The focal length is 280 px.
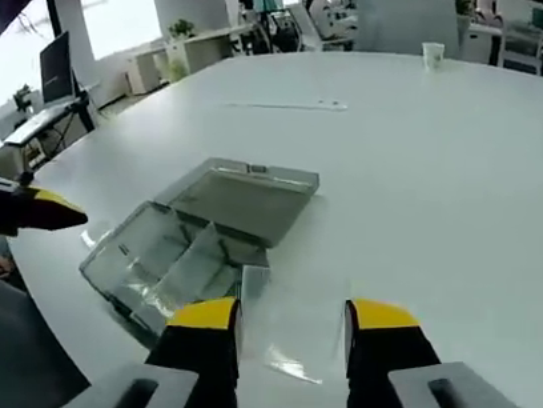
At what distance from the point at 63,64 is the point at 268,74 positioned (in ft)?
2.346

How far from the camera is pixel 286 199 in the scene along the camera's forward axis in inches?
12.05

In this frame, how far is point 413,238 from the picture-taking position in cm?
25.5

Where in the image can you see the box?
(184,244)

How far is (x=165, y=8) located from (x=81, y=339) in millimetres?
5985

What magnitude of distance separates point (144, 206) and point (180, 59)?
400.4 cm

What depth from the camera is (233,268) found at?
268 millimetres

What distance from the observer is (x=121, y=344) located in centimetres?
21.2

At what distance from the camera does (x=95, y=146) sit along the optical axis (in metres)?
0.628

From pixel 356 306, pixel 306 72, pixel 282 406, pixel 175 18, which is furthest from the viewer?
pixel 175 18

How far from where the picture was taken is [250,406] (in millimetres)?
165

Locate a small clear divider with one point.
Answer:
(294, 323)

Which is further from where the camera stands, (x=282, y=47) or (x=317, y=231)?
(x=282, y=47)

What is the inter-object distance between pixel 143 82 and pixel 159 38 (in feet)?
4.288

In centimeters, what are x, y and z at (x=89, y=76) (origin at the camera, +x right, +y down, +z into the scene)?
(-306.6, -200.3, 359.6)

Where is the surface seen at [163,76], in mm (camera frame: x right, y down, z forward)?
(-1813, -2041, 4028)

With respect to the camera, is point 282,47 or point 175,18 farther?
point 175,18

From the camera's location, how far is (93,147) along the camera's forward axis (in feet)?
2.045

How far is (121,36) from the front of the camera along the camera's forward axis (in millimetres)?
3805

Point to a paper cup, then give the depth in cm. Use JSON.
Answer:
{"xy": [433, 54], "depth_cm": 64.0}
